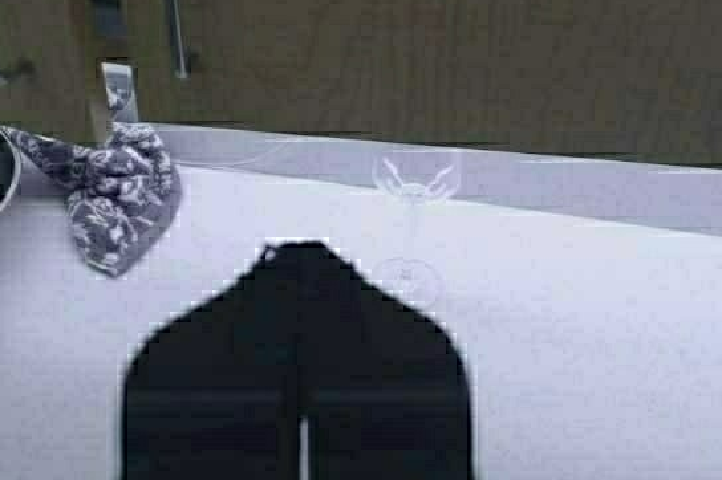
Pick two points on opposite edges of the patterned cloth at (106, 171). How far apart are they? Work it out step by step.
Real size ≈ 11.2 cm
Edges: (69, 195), (158, 138)
Size in pixels = sqrt((158 - 69)^2 + (195 - 138)^2) = 106 px
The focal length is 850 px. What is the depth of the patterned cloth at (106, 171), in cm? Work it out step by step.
Depth = focal length * real size / size in pixels = 850 * 11.2 / 106 = 89.8 cm
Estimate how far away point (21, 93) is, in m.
0.461
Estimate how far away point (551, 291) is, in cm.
80.8
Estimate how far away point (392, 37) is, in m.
0.397
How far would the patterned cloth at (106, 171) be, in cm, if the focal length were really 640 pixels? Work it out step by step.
Depth = focal length * real size / size in pixels = 640 * 11.2 / 106 = 67.6 cm
